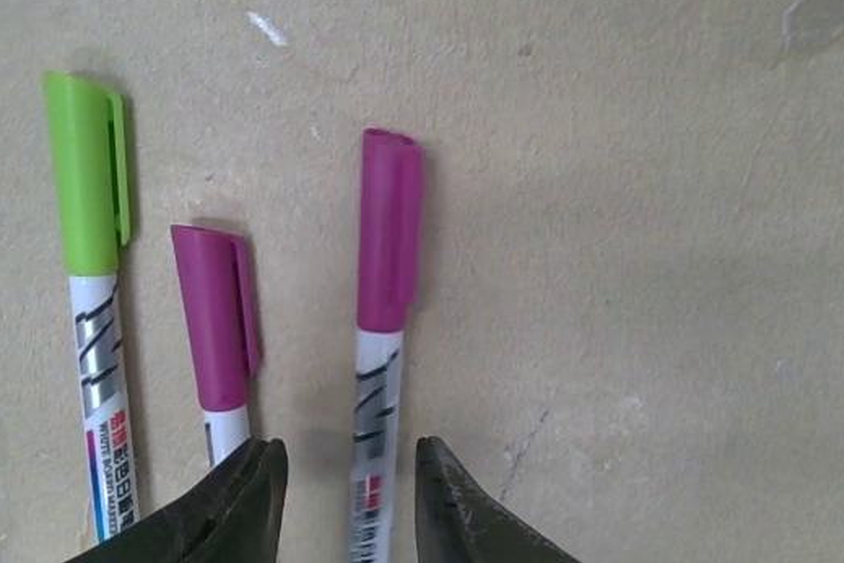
- the green cap at [88, 173] lateral displacement relative to the gripper (cm; count right as positive): -5.4
- jaw tips to the green cap at [88, 173] forward along the gripper's pointing direction (cm): 4.1
